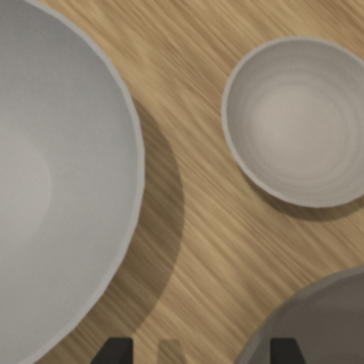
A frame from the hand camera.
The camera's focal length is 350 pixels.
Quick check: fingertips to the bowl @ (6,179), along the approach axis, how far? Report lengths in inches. Approximately 2.1 in.
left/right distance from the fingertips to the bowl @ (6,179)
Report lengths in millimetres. 112 mm left.
